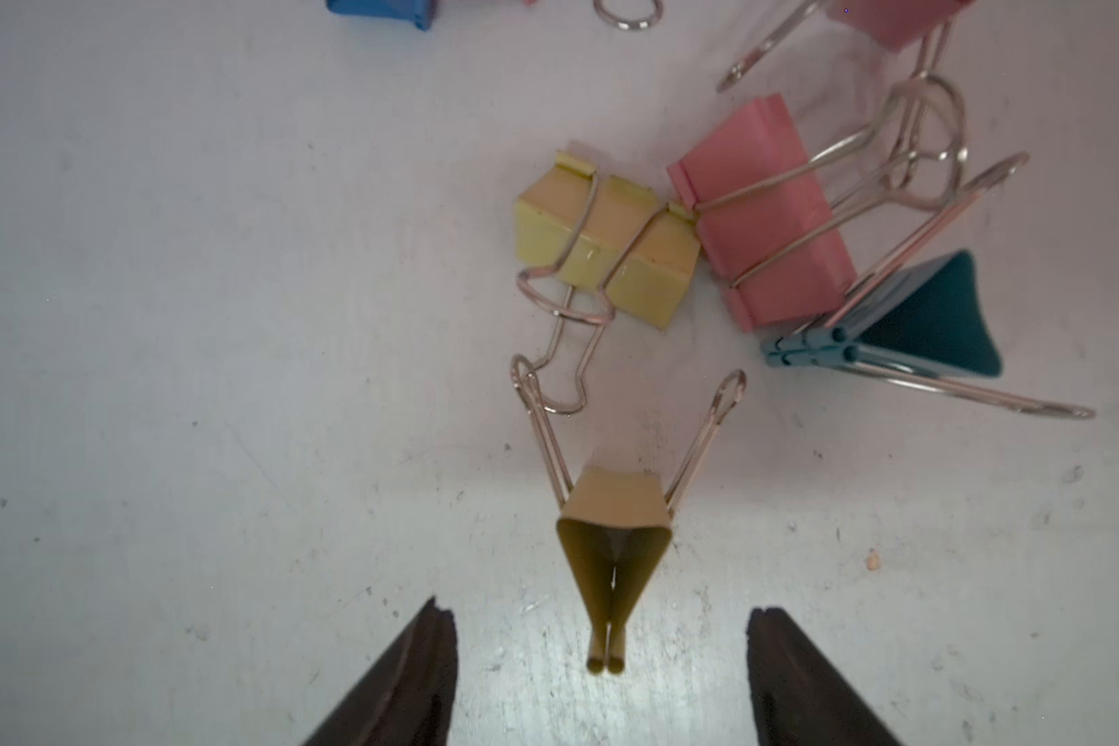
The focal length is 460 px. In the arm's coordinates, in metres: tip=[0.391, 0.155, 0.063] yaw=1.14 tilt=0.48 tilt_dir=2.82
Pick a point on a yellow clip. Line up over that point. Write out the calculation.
Yellow clip: at (613, 555)
Where the gripper would land: (617, 614)
Error right in the image ~ -0.001 m
Error up in the image ~ 0.012 m
Image right, in the arm's axes = (cos(yaw), sin(yaw)) = (cos(1.14), sin(1.14)) = (0.418, 0.909)
Image up, in the arm's axes = (-sin(yaw), cos(yaw)) = (-0.909, 0.418)
Move = error right * image right + error up * image up = -0.001 * (0.418, 0.909) + 0.012 * (-0.909, 0.418) = (-0.011, 0.004) m
Goal = tip + move = (0.391, 0.155) + (-0.011, 0.004) = (0.380, 0.159) m
Length of the move = sqrt((-0.011)**2 + 0.004**2) = 0.012 m
Lined up before moving (within 0.02 m)? 0.012 < 0.02, so yes
